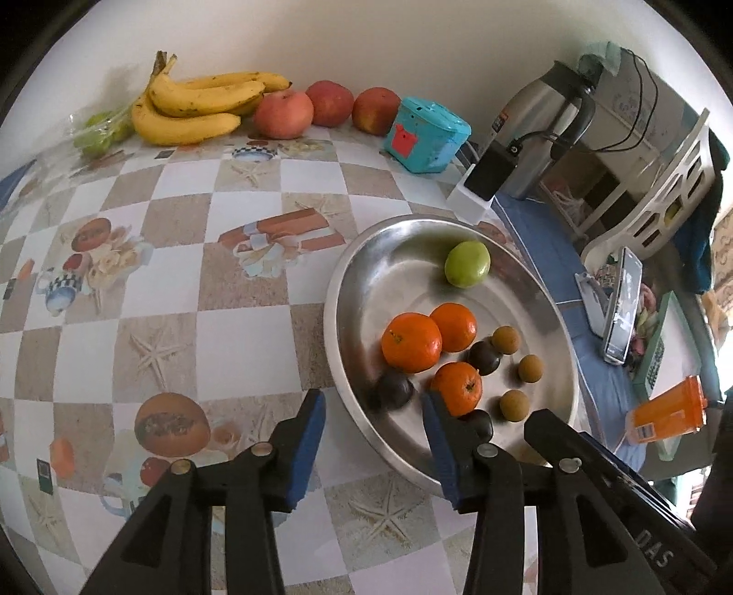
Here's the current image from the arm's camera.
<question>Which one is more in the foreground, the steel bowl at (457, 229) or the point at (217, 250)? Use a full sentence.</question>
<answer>Out of the steel bowl at (457, 229) and the point at (217, 250), closest to the camera is the point at (217, 250).</answer>
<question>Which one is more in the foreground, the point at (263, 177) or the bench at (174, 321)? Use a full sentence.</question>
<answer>Out of the point at (263, 177) and the bench at (174, 321), closest to the camera is the bench at (174, 321).</answer>
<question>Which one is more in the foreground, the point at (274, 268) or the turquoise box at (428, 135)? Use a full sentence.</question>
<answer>Out of the point at (274, 268) and the turquoise box at (428, 135), closest to the camera is the point at (274, 268).</answer>
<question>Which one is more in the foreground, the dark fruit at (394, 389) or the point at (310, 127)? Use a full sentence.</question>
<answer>Out of the dark fruit at (394, 389) and the point at (310, 127), closest to the camera is the dark fruit at (394, 389).</answer>
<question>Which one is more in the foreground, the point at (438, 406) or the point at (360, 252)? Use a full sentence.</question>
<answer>Out of the point at (438, 406) and the point at (360, 252), closest to the camera is the point at (438, 406).</answer>
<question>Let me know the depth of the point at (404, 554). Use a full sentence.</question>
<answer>The point at (404, 554) appears at a camera distance of 0.135m.</answer>
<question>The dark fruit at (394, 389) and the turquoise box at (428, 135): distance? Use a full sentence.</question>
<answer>The actual distance between the dark fruit at (394, 389) and the turquoise box at (428, 135) is close to 0.288m.</answer>
